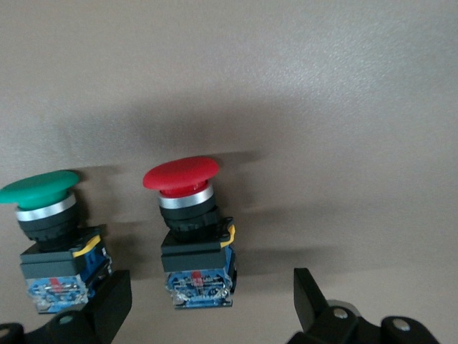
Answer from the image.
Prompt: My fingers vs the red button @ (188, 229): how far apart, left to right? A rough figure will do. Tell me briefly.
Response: Should be 0.01 meters left.

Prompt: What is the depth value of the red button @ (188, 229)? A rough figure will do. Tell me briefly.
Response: Somewhere near 0.14 meters.

